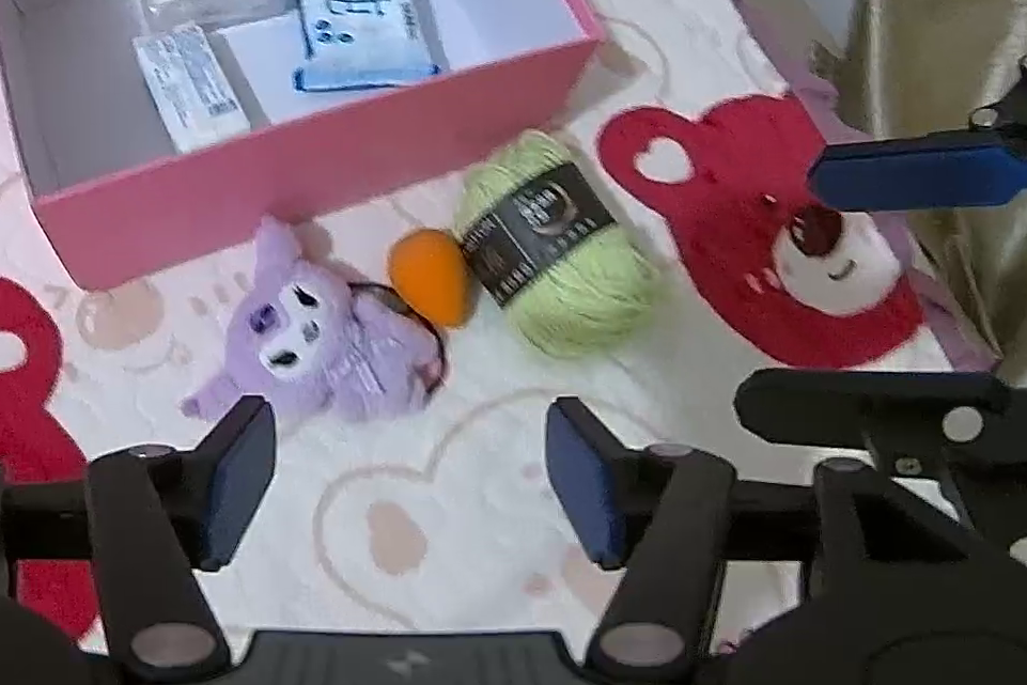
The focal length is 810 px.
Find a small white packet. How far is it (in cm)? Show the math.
Location: (192, 88)
Endpoints: (154, 102), (223, 72)
Apparent size = √((223 - 154)² + (102 - 72)²) = 75 px
Physical size ≈ 4.3 cm
Distance from the camera = focal length · physical size / apparent size = 810 · 4.3 / 75 = 46.4 cm
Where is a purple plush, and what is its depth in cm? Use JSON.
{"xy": [315, 339], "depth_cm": 38.7}
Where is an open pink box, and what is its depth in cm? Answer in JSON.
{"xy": [331, 178], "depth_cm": 41.0}
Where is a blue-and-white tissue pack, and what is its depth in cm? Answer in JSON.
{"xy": [358, 13], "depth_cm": 46.7}
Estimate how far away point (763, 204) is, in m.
0.495
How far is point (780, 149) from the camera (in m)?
0.513
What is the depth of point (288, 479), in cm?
38.6
